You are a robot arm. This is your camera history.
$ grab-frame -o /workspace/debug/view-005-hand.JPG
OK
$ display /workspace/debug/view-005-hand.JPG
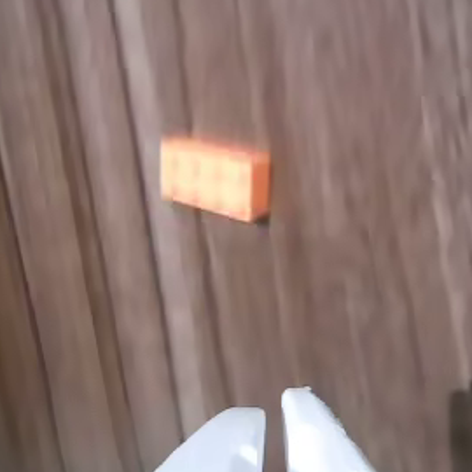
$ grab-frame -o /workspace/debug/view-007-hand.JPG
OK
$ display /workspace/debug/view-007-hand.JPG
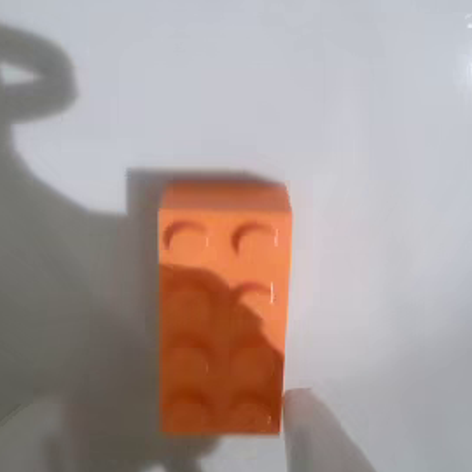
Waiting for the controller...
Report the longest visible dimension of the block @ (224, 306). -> 0.038 metres
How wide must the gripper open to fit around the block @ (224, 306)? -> 0.018 metres
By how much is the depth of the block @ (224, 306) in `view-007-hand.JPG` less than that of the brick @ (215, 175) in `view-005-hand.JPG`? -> 0.079 metres
